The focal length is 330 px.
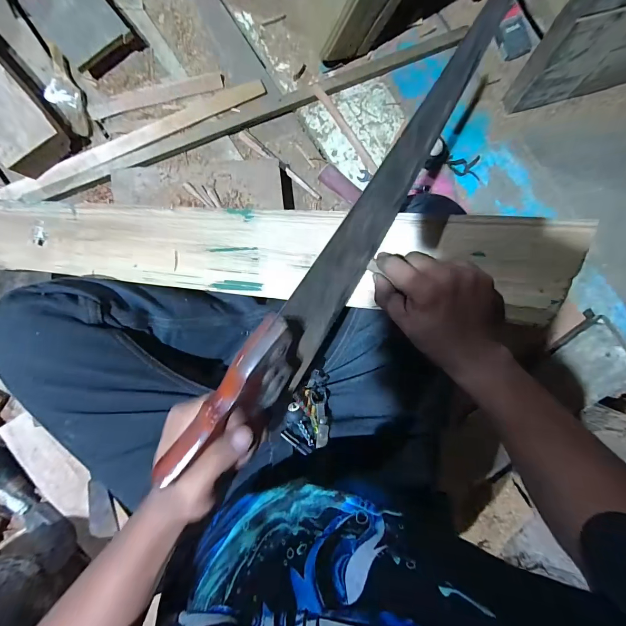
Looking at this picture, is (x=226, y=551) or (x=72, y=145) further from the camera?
(x=72, y=145)

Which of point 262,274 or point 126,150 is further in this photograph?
point 126,150

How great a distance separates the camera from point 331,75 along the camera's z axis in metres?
0.594

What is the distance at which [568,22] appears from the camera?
0.434 m

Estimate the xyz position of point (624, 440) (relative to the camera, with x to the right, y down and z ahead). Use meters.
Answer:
(0.494, 0.198, 0.519)

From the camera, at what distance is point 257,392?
0.886 feet

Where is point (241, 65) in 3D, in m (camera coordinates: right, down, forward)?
(-0.135, -0.472, 0.589)

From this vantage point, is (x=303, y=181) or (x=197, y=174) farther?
(x=303, y=181)

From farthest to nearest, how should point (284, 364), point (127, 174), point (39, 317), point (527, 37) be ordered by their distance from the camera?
point (527, 37), point (127, 174), point (39, 317), point (284, 364)

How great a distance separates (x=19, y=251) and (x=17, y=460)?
343mm

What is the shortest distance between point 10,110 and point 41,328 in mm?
402

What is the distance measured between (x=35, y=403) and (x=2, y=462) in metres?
0.290

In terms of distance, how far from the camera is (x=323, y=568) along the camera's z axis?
0.251 metres

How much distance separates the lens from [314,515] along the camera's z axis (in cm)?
30.0

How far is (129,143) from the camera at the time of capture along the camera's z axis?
57.8 centimetres

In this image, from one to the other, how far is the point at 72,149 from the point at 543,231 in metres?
0.725

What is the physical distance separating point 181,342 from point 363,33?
589 mm

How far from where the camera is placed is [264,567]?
0.274m

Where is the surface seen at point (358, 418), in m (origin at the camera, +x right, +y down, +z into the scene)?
(0.055, 0.125, 0.402)

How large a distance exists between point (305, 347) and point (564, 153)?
70.9cm

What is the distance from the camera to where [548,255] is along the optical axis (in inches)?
11.75

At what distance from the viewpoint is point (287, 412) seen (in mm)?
406

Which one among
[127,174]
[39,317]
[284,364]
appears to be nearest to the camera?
[284,364]
